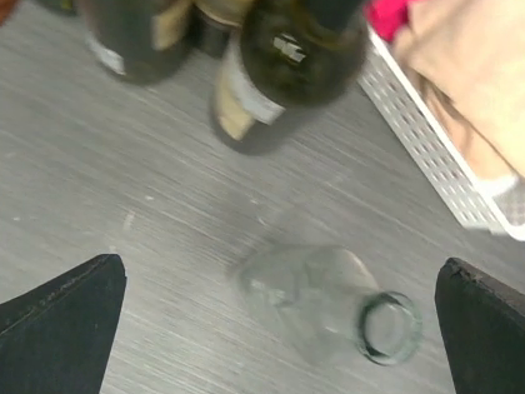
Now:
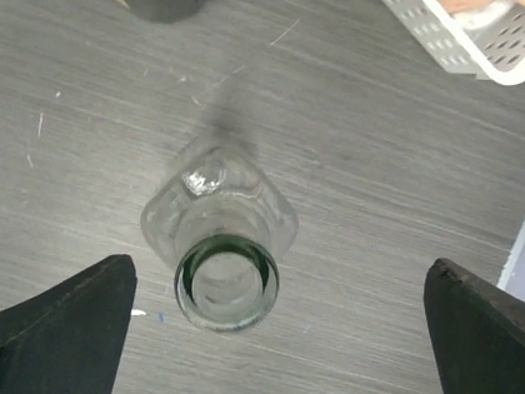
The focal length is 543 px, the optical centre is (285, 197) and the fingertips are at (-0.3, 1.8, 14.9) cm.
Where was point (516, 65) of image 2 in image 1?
[524, 224]
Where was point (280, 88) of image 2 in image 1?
[330, 220]
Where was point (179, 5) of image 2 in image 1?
[269, 143]
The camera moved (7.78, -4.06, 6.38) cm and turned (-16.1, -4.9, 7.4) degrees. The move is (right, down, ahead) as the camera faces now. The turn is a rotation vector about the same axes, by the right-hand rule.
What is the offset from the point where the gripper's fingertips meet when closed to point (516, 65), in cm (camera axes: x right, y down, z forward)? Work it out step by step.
Match in image 1: (524, 224)
Lens distortion: small
Without the rotation = (524, 224) rotated by (16.1, 4.9, -7.4) degrees = (583, 30)
Disparity in x = 583 − 516 = 67 px
Pixels from centre = 583 − 285 = 298 px
Depth = (focal length × move right − pixels from centre × move ahead) ÷ disparity = (543 × 7.78 − 298 × 6.38) ÷ 67 = (4224.54 − 1901.24) ÷ 67 = 2323.3 ÷ 67 = 34.7 cm
Right of the camera = (x − centre x) × depth ÷ focal length = (516 − 285) × 34.7 ÷ 543 = 14.8 cm
Down from the camera = (y − centre y) × depth ÷ focal length = (65 − 197) × 34.7 ÷ 543 = -8.4 cm
Offset = (right, down, depth) − fingertips = (14.8, -8.4, 34.7) − (-0.3, 1.8, 14.9) = (15.1, -10.2, 19.8) cm
Between the fingers? no
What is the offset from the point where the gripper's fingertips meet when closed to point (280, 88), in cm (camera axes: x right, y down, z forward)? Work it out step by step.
Match in image 1: (330, 220)
Lens distortion: small
Without the rotation = (330, 220) rotated by (16.1, 4.9, -7.4) degrees = (372, 55)
Disparity in x = 372 − 280 = 92 px
Pixels from centre = 372 − 285 = 87 px
Depth = (focal length × move right − pixels from centre × move ahead) ÷ disparity = (543 × 7.78 − 87 × 6.38) ÷ 92 = (4224.54 − 555.06) ÷ 92 = 3669.48 ÷ 92 = 39.9 cm
Right of the camera = (x − centre x) × depth ÷ focal length = (280 − 285) × 39.9 ÷ 543 = -0.4 cm
Down from the camera = (y − centre y) × depth ÷ focal length = (88 − 197) × 39.9 ÷ 543 = -8.0 cm
Offset = (right, down, depth) − fingertips = (-0.4, -8.0, 39.9) − (-0.3, 1.8, 14.9) = (-0.1, -9.8, 25.0) cm
Between the fingers? no
